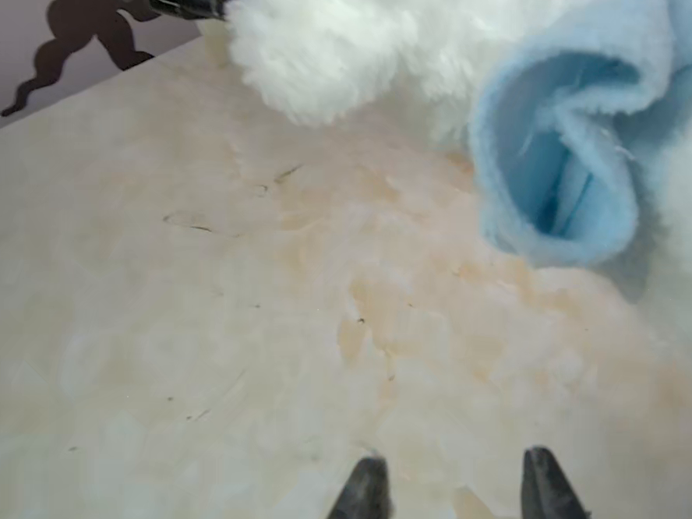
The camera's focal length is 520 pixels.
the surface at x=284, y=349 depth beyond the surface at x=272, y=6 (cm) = 16
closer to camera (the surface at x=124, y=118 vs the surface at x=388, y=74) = surface at x=388, y=74
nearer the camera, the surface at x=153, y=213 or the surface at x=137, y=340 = surface at x=137, y=340
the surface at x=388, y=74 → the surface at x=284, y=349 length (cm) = 20
